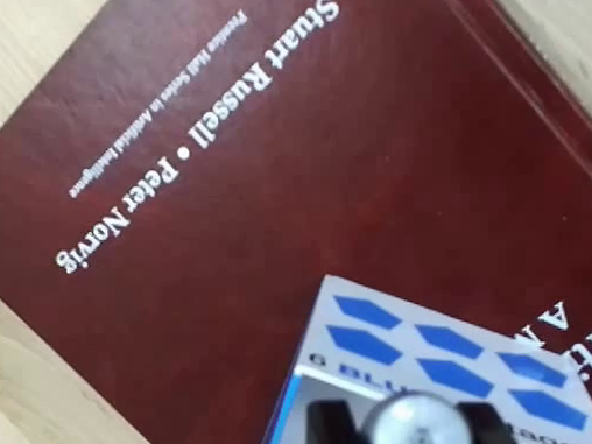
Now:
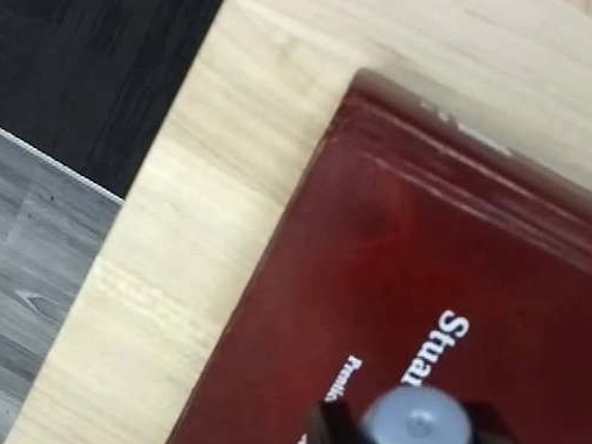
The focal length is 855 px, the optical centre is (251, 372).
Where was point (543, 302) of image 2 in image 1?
[396, 15]
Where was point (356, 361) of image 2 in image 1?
[241, 24]
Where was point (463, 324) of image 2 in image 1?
[332, 16]
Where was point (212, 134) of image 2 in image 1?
out of view
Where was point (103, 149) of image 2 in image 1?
out of view
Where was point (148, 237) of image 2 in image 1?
out of view
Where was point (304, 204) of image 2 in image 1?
out of view
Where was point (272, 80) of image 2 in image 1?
out of view
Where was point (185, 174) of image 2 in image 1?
out of view
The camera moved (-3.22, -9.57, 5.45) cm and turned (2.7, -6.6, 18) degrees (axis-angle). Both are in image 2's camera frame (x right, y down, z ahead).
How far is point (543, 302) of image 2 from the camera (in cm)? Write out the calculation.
In image 1: (396, 15)
Lens distortion: small
Corrected for the turn = (396, 15) rotated by (-2.7, 6.6, -18) degrees = (382, 12)
Disparity in y = 12 - 302 = -290 px
Pixels from centre = 12 - 372 = -360 px
Depth = (focal length × move down - pixels from centre × move ahead) / disparity = (855 × (-9.57) - (-360) × 5.45) / (-290) = (-8182.35 - (-1962)) / (-290) = -6220.35 / (-290) = 21.4 cm
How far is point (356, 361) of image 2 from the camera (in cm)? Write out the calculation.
In image 1: (241, 24)
Lens distortion: small
Corrected for the turn = (241, 24) rotated by (-2.7, 6.6, -18) degrees = (238, 75)
Disparity in y = 75 - 361 = -286 px
Pixels from centre = 75 - 372 = -297 px
Depth = (focal length × move down - pixels from centre × move ahead) / disparity = (855 × (-9.57) - (-297) × 5.45) / (-286) = (-8182.35 - (-1618.65)) / (-286) = -6563.7 / (-286) = 22.9 cm
